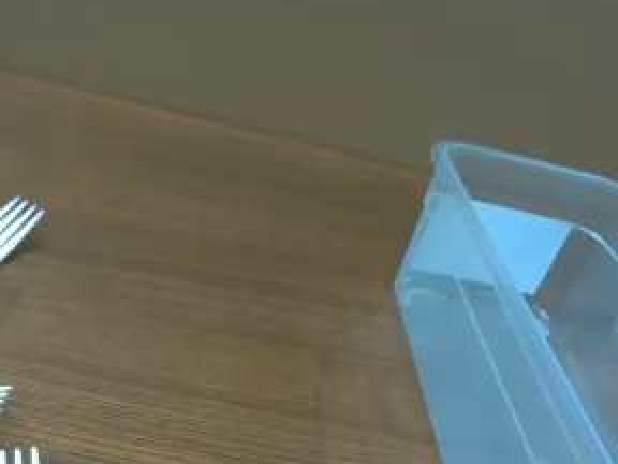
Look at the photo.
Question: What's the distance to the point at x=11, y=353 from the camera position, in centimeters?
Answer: About 31.2cm from the camera.

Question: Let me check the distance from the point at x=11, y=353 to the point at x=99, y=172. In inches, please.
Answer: Somewhere around 7.5in.

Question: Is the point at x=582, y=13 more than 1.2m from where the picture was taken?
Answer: Nope

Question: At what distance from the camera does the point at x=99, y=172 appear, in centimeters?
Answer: The point at x=99, y=172 sits about 47.4cm away.

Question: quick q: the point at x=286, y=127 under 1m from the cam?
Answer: Yep

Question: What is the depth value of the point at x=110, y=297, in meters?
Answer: About 0.367m.

